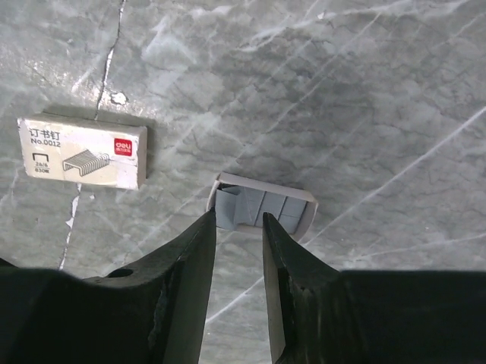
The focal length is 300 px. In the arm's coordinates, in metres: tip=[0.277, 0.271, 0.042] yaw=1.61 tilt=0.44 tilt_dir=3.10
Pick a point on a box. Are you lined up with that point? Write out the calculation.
Box: pixel (80, 151)
Going straight down, the gripper lands at: (238, 201)
Error right in the image ≈ -0.075 m
Error up in the image ≈ 0.033 m
Image right, in the arm's axes = (cos(yaw), sin(yaw)) = (cos(1.61), sin(1.61)) = (-0.039, 0.999)
Image up, in the arm's axes = (-sin(yaw), cos(yaw)) = (-0.999, -0.039)
Move = error right · image right + error up · image up = -0.075 · (-0.039, 0.999) + 0.033 · (-0.999, -0.039) = (-0.030, -0.076) m
Target = tip + move = (0.277, 0.271) + (-0.030, -0.076) = (0.247, 0.195) m
Distance to move = √((-0.030)² + (-0.076)²) = 0.082 m
Lined up (within 0.02 m)? 0.082 ≥ 0.02, so no
